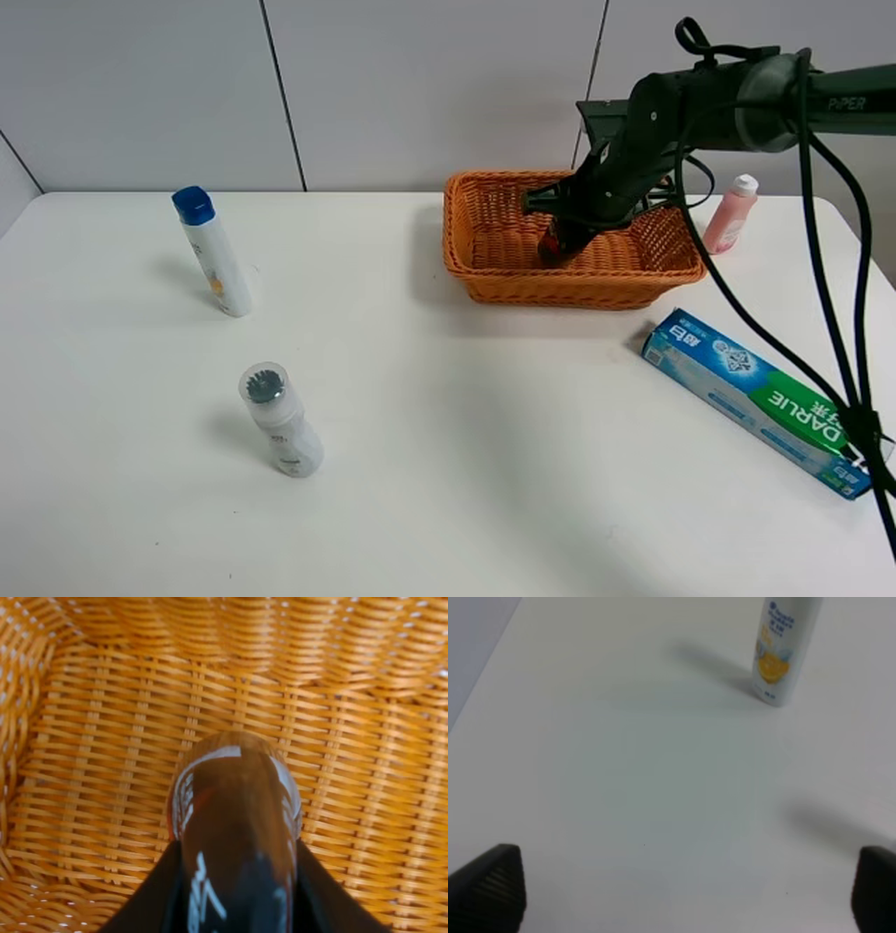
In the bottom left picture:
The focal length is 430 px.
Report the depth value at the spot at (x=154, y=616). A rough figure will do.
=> Roughly 0.18 meters.
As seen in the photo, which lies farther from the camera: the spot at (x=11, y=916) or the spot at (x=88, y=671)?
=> I'd go with the spot at (x=88, y=671).
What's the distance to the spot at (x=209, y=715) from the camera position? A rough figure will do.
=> About 0.20 meters from the camera.
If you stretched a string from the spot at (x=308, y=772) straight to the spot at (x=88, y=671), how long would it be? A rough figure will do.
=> My estimate is 0.12 meters.
